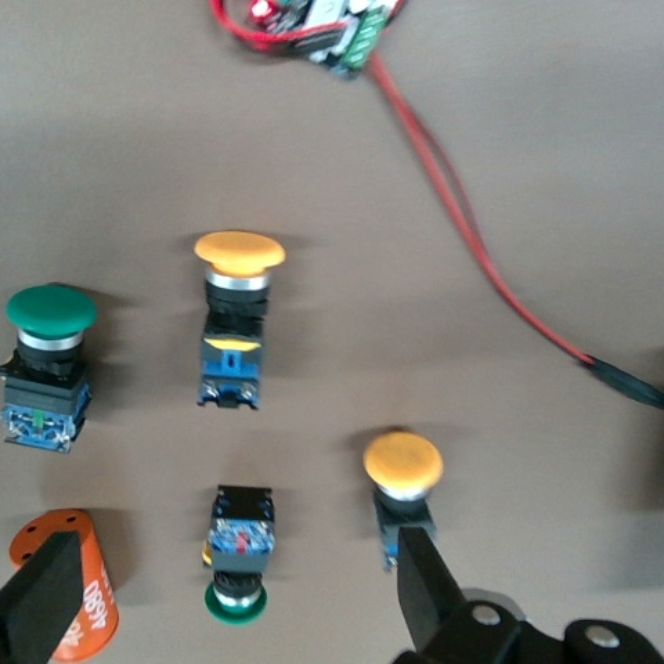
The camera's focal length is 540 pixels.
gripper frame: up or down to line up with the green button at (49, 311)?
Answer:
up
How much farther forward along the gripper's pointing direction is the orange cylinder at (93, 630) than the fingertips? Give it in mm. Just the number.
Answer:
137
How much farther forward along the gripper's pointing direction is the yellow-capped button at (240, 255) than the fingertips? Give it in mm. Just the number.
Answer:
71
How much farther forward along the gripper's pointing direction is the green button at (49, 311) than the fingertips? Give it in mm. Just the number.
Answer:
83
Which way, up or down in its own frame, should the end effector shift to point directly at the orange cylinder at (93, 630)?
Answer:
down
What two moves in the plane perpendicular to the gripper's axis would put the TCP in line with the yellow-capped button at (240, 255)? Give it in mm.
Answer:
left by 5 and up by 91
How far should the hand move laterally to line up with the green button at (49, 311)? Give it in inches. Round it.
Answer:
left by 4
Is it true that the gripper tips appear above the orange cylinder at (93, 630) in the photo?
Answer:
yes
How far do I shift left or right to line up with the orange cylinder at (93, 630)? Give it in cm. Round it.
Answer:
left by 10
